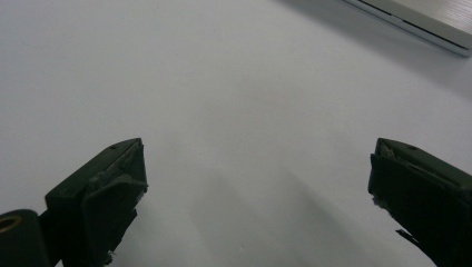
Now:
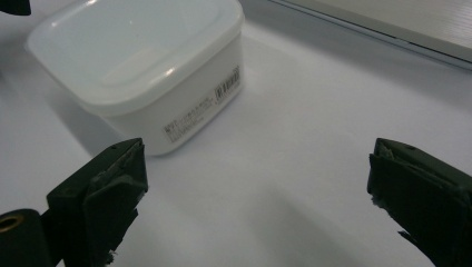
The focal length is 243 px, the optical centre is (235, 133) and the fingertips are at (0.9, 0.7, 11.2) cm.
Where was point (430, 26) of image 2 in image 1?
[425, 5]
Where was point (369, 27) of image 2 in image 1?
[365, 0]
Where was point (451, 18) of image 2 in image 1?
[444, 0]
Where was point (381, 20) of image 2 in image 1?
out of view
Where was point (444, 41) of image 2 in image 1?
[437, 21]
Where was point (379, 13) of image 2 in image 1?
out of view
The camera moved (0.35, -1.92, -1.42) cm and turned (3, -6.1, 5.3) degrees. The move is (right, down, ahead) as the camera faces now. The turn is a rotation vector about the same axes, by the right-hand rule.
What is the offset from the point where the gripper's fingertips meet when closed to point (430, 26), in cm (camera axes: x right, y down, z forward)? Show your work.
Same point in image 1: (425, 5)
Lens distortion: small
Corrected for the turn = (425, 5) rotated by (-3, 6.1, -5.3) degrees = (451, -9)
Shift in y = -9 - 26 = -35 px
Pixels from centre = -9 - 133 = -142 px
Depth = (focal length * move down - pixels from centre * move ahead) / shift = (243 * (-1.92) - (-142) * (-1.42)) / (-35) = (-466.56 - 201.64) / (-35) = -668.2 / (-35) = 19.1 cm
Right of the camera: about 15.5 cm
Down from the camera: about -8.5 cm
From the fingertips = (right, down, depth) - fingertips = (15.5, -8.5, 19.1) - (0.9, 0.7, 11.2) = (14.6, -9.2, 7.9) cm
Between the fingers? no
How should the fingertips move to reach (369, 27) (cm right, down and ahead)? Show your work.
Same point in image 1: (365, 0)
Lens distortion: small
Corrected for the turn = (365, 0) rotated by (-3, 6.1, -5.3) degrees = (383, -4)
Shift in y = -4 - 27 = -31 px
Pixels from centre = -4 - 133 = -137 px
Depth = (focal length * move down - pixels from centre * move ahead) / shift = (243 * (-1.92) - (-137) * (-1.42)) / (-31) = (-466.56 - 194.54) / (-31) = -661.1 / (-31) = 21.3 cm
Right of the camera: about 11.8 cm
Down from the camera: about -9.5 cm
From the fingertips = (right, down, depth) - fingertips = (11.8, -9.5, 21.3) - (0.9, 0.7, 11.2) = (10.9, -10.2, 10.1) cm
Between the fingers? no
